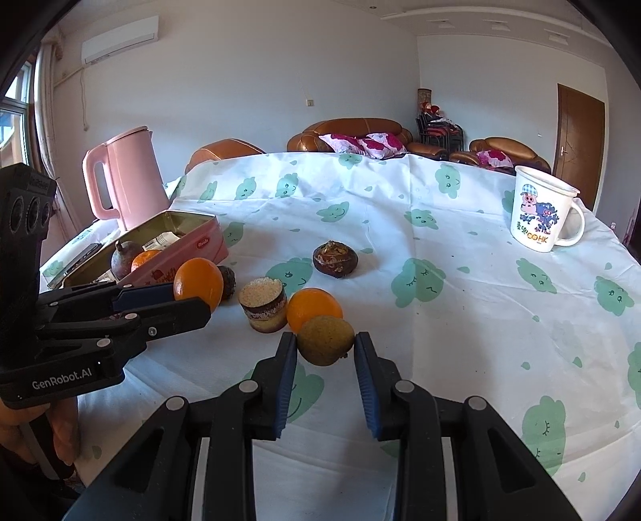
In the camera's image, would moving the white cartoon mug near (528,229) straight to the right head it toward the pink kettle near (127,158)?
no
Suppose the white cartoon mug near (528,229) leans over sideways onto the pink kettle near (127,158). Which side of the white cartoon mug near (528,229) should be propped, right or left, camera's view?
left
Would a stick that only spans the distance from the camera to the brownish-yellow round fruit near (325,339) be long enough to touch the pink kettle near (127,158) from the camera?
no
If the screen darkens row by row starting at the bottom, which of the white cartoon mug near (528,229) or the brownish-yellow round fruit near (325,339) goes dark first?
the brownish-yellow round fruit
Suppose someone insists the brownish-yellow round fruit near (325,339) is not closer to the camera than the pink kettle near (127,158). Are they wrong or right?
wrong
